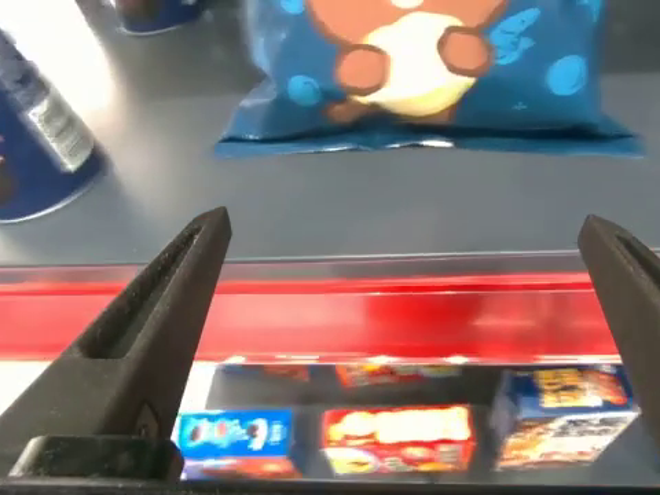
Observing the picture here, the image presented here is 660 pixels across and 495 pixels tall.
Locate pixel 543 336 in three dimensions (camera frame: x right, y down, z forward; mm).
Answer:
(92, 38, 184)

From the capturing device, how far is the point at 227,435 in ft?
1.573

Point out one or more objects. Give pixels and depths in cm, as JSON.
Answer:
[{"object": "blue can", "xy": [4, 131], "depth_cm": 20.8}]

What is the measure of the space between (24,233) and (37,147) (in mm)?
42

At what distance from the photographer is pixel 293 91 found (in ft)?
0.684

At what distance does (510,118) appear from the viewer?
0.198 metres

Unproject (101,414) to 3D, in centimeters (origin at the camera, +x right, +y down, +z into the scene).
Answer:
(-3.5, 2.5, 7.1)

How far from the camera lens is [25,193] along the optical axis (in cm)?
22.3

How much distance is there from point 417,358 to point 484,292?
0.146 feet

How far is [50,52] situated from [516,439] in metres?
0.513

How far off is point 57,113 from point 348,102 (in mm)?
139

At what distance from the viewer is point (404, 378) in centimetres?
54.4

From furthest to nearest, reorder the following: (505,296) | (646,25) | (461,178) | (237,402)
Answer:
(237,402), (646,25), (461,178), (505,296)

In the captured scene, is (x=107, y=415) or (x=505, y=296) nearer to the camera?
(x=107, y=415)

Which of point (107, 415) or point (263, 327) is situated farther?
point (263, 327)

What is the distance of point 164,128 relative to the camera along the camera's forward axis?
269 mm

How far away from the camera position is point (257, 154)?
0.240 m

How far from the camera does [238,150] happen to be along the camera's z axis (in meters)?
0.241
